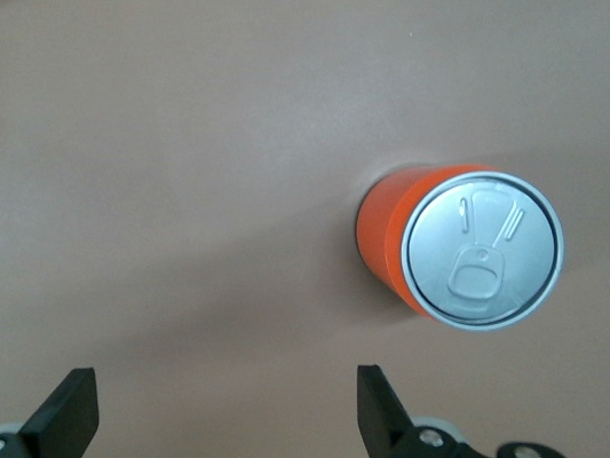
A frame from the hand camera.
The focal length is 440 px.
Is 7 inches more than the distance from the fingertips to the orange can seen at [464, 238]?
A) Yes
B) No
B
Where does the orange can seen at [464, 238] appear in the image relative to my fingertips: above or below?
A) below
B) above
B
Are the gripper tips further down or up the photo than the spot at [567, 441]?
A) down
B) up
B
